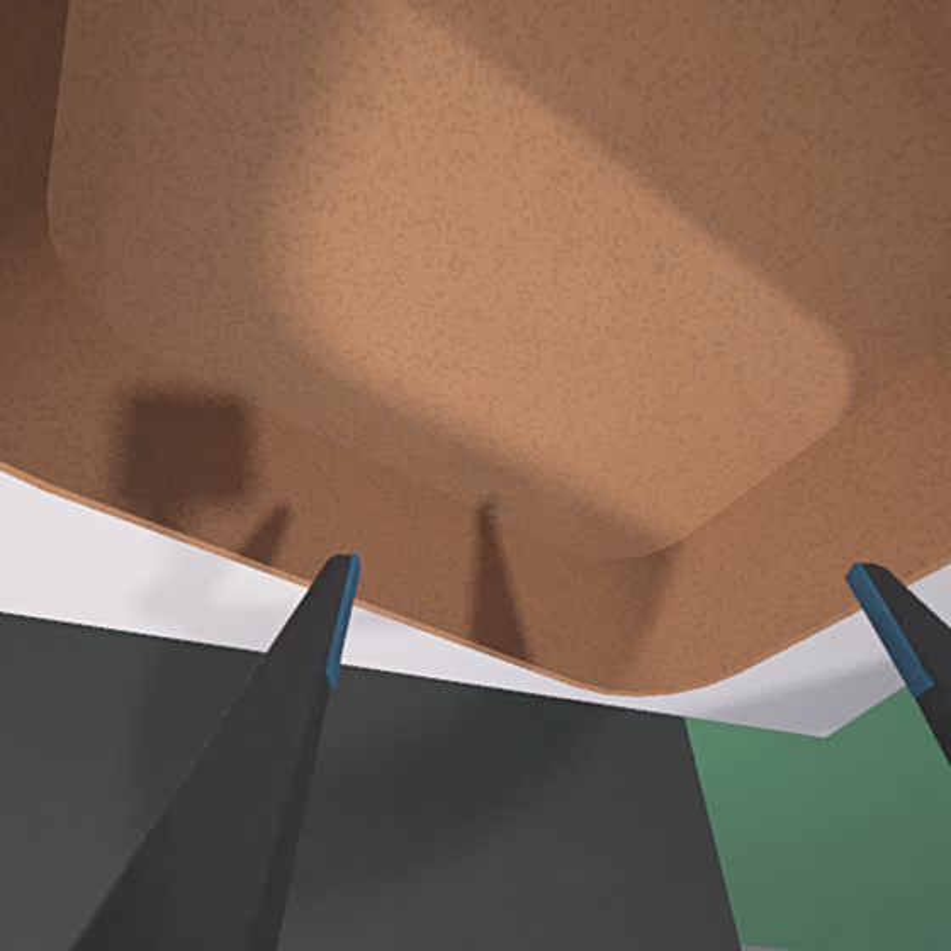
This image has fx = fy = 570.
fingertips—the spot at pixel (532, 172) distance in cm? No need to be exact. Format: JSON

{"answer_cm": 14}

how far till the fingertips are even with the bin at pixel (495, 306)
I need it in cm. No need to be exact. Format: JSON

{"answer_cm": 13}

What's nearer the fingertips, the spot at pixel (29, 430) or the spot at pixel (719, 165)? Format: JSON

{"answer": "spot at pixel (719, 165)"}

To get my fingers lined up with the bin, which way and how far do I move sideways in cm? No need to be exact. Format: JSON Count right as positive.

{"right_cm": -2}

